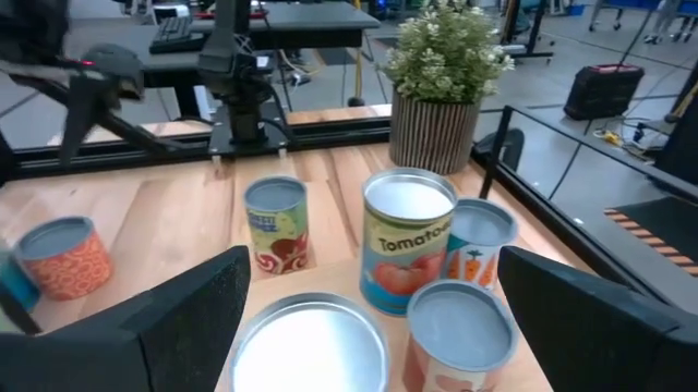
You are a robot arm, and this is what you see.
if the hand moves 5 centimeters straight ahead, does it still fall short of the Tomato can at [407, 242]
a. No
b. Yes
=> b
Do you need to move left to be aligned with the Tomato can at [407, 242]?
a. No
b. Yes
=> a
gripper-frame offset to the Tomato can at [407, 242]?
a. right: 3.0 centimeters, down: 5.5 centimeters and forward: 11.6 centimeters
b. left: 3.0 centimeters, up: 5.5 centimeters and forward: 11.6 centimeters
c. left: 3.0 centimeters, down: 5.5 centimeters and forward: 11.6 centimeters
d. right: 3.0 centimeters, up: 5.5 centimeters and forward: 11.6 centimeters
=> a
